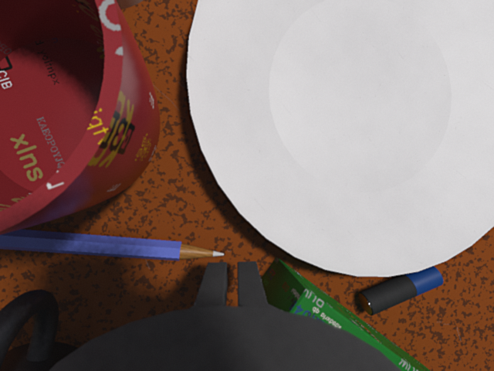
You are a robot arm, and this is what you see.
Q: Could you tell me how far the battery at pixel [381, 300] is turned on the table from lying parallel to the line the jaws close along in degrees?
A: 18
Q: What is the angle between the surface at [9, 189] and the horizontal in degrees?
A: 84
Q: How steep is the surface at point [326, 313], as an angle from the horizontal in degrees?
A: 0
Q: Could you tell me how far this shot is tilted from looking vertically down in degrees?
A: 8
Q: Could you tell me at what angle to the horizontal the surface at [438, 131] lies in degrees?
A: 0
